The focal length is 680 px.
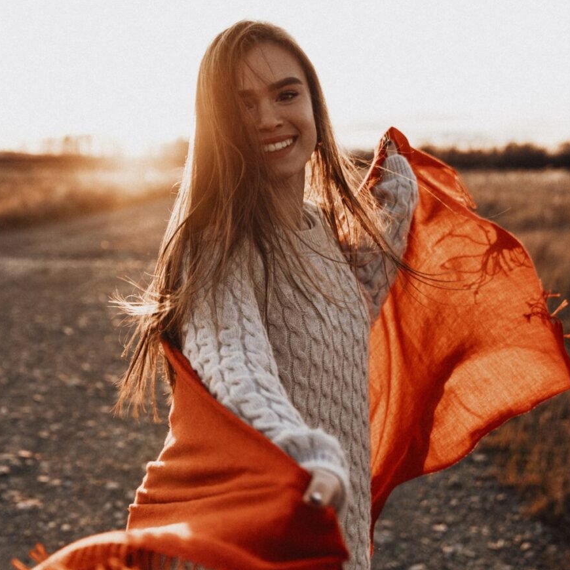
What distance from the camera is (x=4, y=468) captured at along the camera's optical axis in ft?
15.2

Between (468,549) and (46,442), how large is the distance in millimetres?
3113

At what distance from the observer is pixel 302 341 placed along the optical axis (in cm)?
198

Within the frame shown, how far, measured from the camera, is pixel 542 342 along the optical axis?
8.98 feet

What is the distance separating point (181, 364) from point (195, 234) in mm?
415

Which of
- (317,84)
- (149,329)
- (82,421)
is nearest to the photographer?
(149,329)

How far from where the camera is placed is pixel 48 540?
13.0 ft

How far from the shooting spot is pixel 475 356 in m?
2.79

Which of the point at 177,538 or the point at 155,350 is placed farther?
the point at 155,350

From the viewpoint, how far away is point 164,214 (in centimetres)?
1822

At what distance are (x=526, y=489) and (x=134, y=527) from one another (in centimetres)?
342

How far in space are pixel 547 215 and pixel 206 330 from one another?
429 inches

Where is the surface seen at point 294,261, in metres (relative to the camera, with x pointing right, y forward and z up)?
(0.03, 2.08, 0.07)

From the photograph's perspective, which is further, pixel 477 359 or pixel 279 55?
pixel 477 359

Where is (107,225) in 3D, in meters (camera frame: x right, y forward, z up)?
(-4.15, 15.74, 1.40)

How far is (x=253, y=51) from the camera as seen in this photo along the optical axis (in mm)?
2147

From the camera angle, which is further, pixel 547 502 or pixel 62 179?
pixel 62 179

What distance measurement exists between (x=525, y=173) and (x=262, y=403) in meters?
22.2

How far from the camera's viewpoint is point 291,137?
2.22 m

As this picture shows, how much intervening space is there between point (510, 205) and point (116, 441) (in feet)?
31.7

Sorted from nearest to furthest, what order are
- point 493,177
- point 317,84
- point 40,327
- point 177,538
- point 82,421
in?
point 177,538 < point 317,84 < point 82,421 < point 40,327 < point 493,177

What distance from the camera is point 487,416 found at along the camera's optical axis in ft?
9.11

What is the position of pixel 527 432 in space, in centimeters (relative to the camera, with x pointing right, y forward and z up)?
(178, 498, -108)
